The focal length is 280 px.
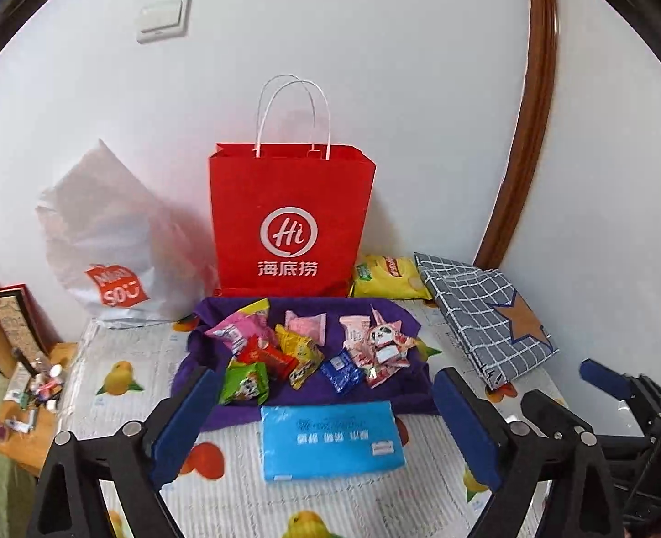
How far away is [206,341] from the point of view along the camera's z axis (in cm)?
37.9

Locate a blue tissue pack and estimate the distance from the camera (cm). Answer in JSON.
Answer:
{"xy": [330, 436], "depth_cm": 25.8}

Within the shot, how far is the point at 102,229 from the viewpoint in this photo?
26.2 centimetres

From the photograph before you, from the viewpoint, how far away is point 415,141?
1.675 feet

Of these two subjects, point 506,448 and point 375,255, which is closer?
point 506,448

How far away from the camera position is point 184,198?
17.67 inches

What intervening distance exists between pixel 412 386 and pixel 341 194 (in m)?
0.29

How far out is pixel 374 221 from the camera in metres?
0.59

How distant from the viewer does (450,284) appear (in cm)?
59.4

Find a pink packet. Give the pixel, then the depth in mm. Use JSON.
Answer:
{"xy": [305, 324], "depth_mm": 430}

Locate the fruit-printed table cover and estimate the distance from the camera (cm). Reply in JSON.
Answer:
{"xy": [340, 513], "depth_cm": 22.7}

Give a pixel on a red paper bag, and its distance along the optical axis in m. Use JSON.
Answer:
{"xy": [289, 221], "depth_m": 0.398}

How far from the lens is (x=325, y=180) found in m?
0.37

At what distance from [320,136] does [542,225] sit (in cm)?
55.5

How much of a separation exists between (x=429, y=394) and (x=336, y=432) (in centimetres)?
15.4

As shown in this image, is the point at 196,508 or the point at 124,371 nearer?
the point at 196,508

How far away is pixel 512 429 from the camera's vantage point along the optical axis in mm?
63

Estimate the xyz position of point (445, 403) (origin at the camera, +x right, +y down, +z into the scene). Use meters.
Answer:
(0.047, 0.053, 0.096)

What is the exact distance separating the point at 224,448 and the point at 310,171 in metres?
0.37

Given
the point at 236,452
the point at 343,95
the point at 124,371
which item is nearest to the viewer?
the point at 236,452

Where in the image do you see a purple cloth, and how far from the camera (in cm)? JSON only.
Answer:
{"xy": [403, 390], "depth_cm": 37.2}

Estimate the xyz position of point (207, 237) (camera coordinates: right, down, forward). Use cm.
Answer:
(-23.5, -6.3, 50.3)
